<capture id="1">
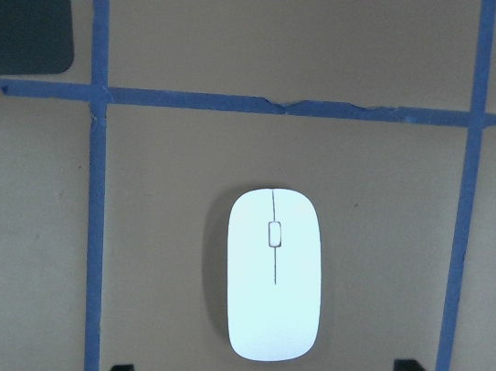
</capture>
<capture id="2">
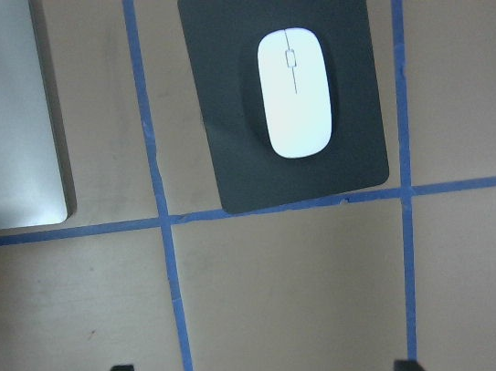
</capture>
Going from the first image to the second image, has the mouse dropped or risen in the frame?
risen
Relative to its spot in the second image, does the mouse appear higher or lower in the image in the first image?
lower
